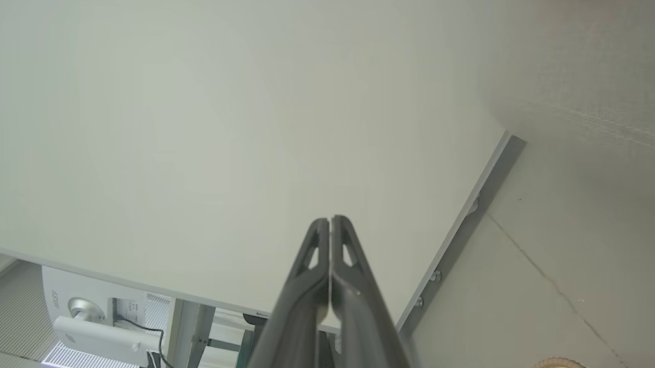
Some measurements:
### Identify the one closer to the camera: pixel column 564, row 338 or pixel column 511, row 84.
Pixel column 511, row 84.

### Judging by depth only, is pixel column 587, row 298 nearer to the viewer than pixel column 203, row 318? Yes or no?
Yes.

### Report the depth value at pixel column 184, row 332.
Somewhere near 97.9 cm.

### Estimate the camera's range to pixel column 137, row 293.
Close to 103.1 cm.

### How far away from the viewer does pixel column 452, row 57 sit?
That's 64.0 cm.

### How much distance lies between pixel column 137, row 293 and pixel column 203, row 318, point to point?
They're about 22.7 cm apart.

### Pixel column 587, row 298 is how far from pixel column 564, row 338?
About 7.7 cm apart.

